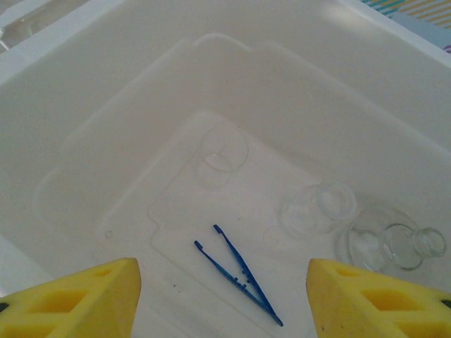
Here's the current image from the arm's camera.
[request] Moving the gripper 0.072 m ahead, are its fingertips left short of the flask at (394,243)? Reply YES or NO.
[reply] YES.
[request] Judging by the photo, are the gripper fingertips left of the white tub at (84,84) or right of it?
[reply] Right.
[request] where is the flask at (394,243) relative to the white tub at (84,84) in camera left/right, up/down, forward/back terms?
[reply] 0.230 m right; 0.114 m down; 0.072 m forward.
